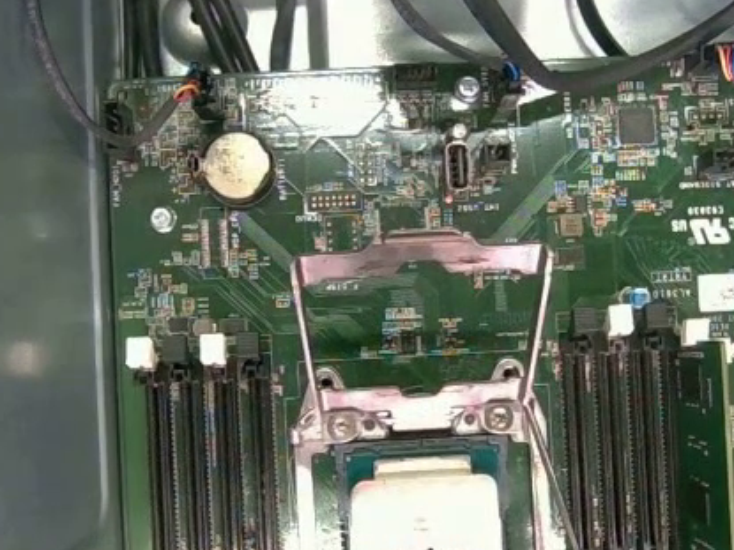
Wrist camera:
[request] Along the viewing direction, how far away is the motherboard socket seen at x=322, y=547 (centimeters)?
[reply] Depth: 20.7 centimeters.
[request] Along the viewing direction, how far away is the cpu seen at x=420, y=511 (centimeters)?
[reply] Depth: 20.0 centimeters.
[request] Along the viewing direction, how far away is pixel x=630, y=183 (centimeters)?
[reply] Depth: 21.5 centimeters.
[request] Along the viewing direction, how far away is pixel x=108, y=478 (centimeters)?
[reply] Depth: 20.6 centimeters.
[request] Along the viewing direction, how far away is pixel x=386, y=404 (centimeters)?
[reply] Depth: 20.6 centimeters.
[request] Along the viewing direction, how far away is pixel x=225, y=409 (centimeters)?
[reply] Depth: 21.0 centimeters.
